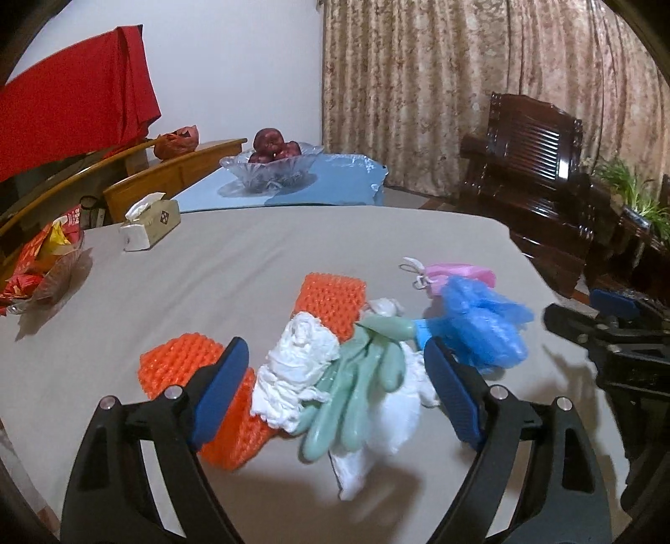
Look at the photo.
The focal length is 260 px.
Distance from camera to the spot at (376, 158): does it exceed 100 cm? Yes.
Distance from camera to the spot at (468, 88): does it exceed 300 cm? No.
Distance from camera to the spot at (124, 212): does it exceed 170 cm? No.
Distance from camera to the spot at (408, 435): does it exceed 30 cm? No.
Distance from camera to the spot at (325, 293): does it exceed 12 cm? Yes.
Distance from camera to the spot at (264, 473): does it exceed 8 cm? Yes.
